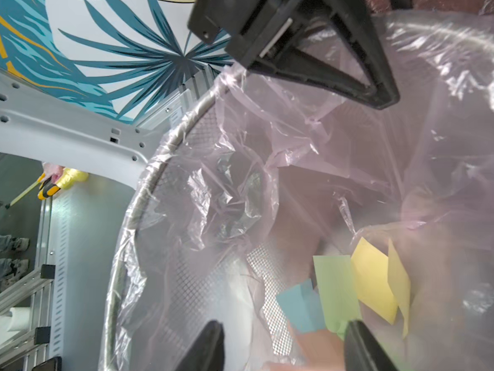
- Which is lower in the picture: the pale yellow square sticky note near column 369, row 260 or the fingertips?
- the fingertips
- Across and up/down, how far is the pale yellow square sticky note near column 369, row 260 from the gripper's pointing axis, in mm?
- right: 80 millimeters, then down: 100 millimeters
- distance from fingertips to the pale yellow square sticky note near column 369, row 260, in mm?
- 192 millimeters
